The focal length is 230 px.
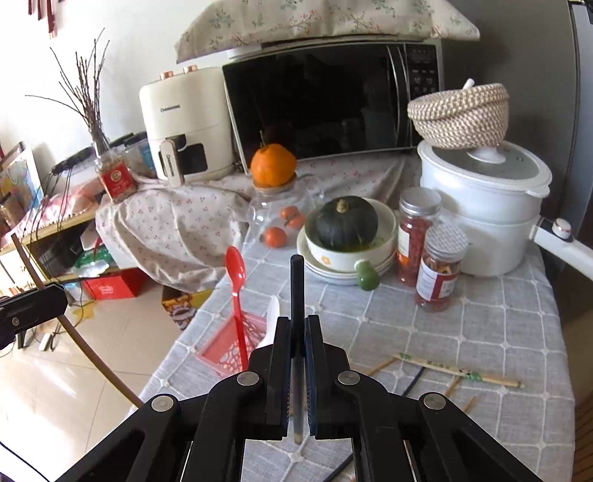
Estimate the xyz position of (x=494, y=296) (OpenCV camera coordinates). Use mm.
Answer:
(314, 76, 346)

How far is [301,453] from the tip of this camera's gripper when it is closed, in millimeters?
220

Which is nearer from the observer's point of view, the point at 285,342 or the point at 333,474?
the point at 285,342

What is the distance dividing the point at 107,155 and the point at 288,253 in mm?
620

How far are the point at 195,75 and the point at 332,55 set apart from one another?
314 mm

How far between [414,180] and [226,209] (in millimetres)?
478

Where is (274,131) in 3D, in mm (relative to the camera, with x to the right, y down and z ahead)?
(-50, -250, 535)

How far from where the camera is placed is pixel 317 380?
0.076 metres

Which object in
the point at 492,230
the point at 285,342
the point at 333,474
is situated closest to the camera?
the point at 285,342

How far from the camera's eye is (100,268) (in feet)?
2.400

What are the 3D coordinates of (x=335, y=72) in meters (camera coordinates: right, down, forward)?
(0.076, -0.354, 0.457)

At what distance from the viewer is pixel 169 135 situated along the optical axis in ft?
1.856

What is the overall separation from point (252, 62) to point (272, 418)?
55.9 cm

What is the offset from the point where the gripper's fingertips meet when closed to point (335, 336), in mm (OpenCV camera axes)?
(52, 85, 233)

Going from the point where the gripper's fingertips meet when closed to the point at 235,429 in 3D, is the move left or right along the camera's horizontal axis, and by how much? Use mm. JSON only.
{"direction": "left", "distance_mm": 17}

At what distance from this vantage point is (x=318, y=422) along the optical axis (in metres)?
0.063

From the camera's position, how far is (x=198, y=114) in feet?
1.821

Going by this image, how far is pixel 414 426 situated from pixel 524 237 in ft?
1.365

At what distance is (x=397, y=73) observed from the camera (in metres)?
0.445

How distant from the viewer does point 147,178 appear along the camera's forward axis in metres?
0.669

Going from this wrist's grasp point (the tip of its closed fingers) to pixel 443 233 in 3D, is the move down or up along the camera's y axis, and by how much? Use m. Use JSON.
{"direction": "up", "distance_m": 0.057}

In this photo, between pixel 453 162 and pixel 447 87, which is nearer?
pixel 453 162

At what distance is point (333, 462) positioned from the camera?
8.91 inches

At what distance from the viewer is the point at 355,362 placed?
1.070ft

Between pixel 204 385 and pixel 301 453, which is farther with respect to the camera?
pixel 204 385

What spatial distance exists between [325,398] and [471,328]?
353 mm

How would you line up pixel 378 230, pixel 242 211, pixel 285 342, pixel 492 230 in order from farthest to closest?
pixel 242 211
pixel 378 230
pixel 492 230
pixel 285 342
